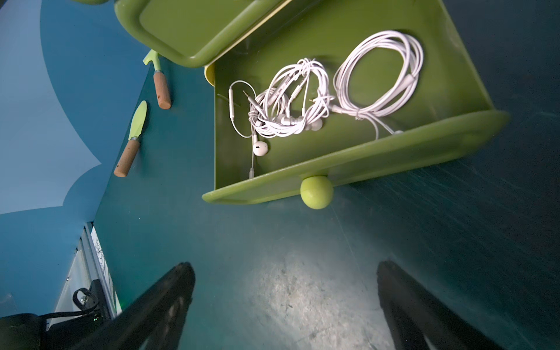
Question: Which object has the greater depth, the bottom drawer near [454, 76] or the spot at pixel [97, 252]?
Answer: spot at pixel [97, 252]

Question: Give me the range from the camera to the spot at pixel [52, 208]. (Unit: centimeters) Just the number.
Answer: 50.5

Question: Now find how far the bottom drawer near [454, 76] is from the spot at pixel [94, 205]. (Unit: centimeters) Just the number.
Answer: 79.4

Question: Guess how far the spot at pixel [451, 323] is from the lens. (Unit: centimeters) Just the number.
Answer: 6.0

Question: Compute the depth of the spot at pixel [232, 228] in camera coordinates. (Unit: centimeters) Just the number.
Answer: 23.5

Question: Of the spot at pixel [386, 222] and the spot at pixel [66, 316], which has the smaller depth?
Answer: spot at pixel [386, 222]

Question: How far into the scene is the spot at pixel [94, 205], counting from the camera? (Unit: centimeters) Just the number.
Answer: 56.3

